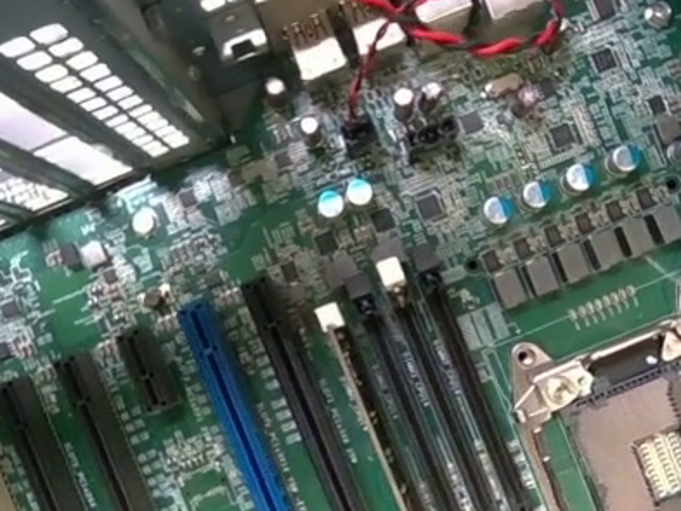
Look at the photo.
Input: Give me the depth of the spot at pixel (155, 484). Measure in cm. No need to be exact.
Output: 21 centimetres.
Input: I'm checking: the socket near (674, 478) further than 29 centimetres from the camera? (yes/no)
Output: No.
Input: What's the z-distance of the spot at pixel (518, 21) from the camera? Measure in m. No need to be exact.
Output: 0.19 metres.
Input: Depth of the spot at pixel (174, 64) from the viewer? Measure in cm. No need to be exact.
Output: 17 centimetres.
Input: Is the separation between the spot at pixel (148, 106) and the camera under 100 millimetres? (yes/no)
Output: No.
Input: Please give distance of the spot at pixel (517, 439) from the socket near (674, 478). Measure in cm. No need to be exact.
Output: 5 centimetres.
